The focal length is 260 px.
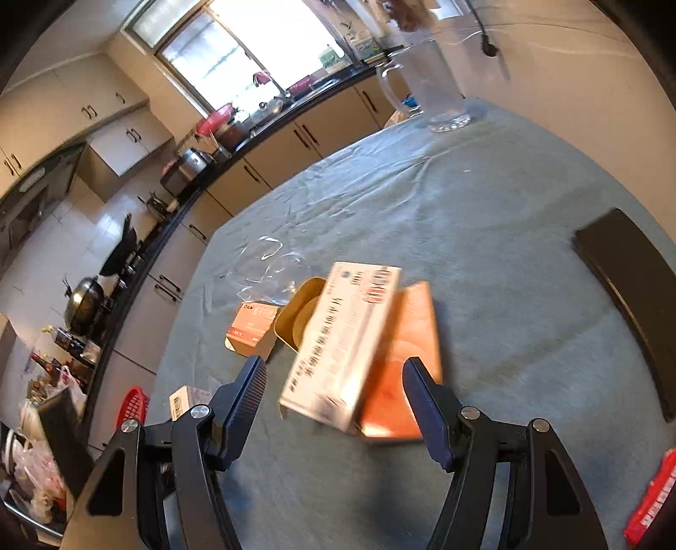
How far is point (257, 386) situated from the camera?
0.10 metres

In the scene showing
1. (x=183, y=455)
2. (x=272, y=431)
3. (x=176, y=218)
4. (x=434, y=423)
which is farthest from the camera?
(x=176, y=218)

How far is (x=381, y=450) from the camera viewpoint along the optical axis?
0.460 ft

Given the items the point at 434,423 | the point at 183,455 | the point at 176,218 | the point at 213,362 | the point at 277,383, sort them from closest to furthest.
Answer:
the point at 183,455
the point at 434,423
the point at 277,383
the point at 213,362
the point at 176,218

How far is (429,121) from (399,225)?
249mm

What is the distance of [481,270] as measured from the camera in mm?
175

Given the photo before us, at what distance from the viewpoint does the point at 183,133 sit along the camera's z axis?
1.55 meters

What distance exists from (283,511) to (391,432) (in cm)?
11.1

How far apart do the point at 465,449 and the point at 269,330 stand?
0.20 m

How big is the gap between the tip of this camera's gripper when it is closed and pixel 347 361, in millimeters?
22

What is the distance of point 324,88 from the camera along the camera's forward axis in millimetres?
1118

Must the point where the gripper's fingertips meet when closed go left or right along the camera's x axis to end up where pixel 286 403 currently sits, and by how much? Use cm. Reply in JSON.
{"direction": "left", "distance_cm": 3.1}

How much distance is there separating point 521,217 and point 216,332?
0.38 meters

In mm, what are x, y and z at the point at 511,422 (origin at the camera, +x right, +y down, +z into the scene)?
(101, 74, 107)

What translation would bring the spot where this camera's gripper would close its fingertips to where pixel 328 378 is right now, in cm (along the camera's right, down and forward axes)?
(-0.4, 1.5, 1.9)

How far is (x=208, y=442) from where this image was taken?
0.214 feet

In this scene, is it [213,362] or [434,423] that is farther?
[213,362]

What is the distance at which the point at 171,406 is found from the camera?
0.21 metres

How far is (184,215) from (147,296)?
0.55 meters

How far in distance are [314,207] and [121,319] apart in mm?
932

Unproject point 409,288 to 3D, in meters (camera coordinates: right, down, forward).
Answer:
(0.052, -0.002, 0.173)

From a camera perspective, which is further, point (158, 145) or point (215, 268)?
point (158, 145)

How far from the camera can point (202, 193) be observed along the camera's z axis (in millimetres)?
1402

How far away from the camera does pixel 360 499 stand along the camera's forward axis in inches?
4.90

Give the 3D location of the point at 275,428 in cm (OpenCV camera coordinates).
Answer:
(-4.8, 11.4, 19.1)

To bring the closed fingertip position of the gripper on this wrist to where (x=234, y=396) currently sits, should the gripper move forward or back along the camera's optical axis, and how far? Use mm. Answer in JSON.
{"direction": "back", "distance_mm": 44}

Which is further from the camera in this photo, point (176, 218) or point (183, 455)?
point (176, 218)
